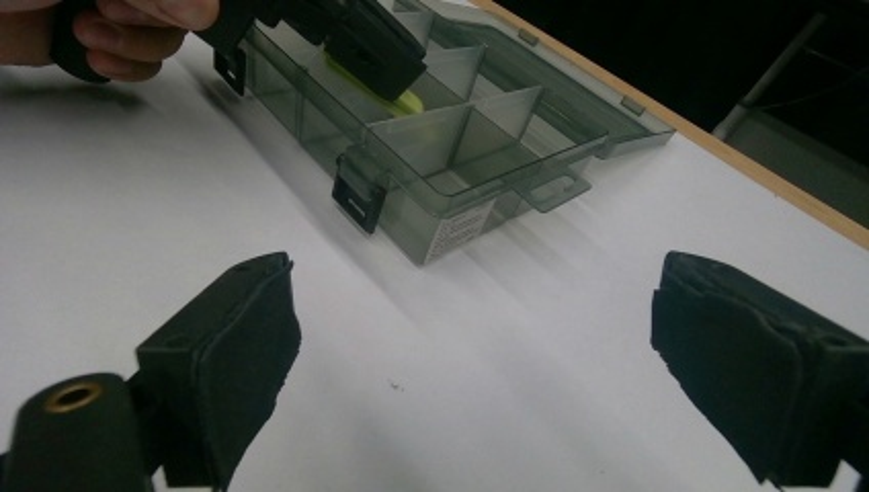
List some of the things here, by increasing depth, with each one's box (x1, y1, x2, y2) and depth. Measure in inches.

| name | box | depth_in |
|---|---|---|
| transparent plastic compartment box | [242, 0, 672, 264] | 8.3 |
| yellow-green object | [326, 55, 424, 117] | 8.5 |

